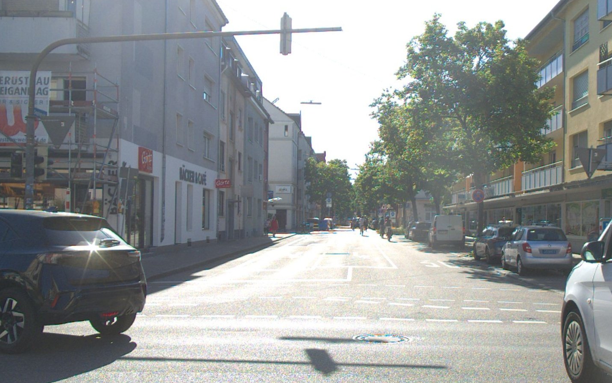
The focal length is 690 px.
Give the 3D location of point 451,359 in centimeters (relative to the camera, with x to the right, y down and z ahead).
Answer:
(158, 174, 737)

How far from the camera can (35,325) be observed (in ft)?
24.1

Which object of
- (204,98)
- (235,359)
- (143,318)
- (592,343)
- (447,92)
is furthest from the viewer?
(204,98)

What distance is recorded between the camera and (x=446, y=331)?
9354mm

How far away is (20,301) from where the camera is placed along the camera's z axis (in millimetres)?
7580

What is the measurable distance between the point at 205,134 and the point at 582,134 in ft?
63.0

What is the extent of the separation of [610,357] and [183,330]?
571 cm

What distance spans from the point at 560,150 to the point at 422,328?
32.8 metres

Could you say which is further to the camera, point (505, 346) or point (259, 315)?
point (259, 315)

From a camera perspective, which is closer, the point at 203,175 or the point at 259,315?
the point at 259,315

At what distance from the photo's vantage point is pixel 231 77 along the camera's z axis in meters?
43.0

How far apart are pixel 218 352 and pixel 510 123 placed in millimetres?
23563

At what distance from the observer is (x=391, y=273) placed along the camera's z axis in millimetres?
20493

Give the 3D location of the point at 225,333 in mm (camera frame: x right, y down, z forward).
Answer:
(-1054, 1772, 9064)

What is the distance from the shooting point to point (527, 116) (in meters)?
31.1

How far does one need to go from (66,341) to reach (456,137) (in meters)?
29.9

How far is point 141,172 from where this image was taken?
990 inches

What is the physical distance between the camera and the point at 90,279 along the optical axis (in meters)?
7.66

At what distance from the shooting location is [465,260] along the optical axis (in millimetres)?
27663

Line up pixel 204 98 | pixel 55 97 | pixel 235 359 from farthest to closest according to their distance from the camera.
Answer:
1. pixel 204 98
2. pixel 55 97
3. pixel 235 359

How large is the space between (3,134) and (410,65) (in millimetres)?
17967

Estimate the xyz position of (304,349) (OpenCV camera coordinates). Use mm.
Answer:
(-20, 1728, 7934)

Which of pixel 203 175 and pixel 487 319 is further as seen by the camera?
pixel 203 175
